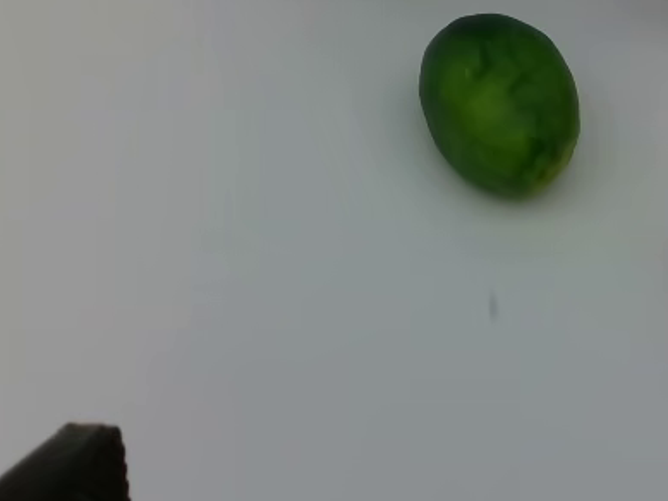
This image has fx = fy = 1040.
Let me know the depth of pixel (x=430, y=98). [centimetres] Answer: 43.8
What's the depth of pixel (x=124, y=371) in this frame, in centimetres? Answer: 41.2
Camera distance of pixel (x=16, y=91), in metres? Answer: 0.498
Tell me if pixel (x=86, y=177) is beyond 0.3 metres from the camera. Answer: Yep.
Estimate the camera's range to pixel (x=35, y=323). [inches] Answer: 16.8
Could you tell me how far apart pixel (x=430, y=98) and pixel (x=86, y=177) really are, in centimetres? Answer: 15.5
